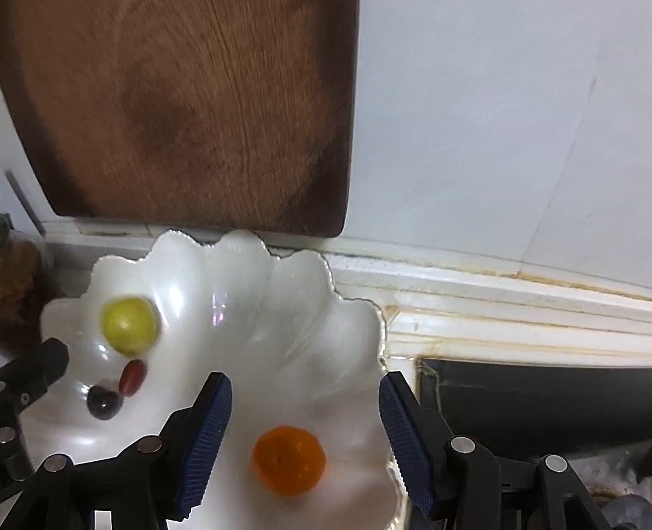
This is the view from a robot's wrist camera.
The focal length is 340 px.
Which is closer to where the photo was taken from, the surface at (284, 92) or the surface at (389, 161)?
the surface at (284, 92)

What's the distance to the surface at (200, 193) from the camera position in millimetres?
207 mm

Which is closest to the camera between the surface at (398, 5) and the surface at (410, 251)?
the surface at (398, 5)

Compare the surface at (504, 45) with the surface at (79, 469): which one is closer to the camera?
the surface at (79, 469)

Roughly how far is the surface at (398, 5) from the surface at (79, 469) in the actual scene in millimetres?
225 mm

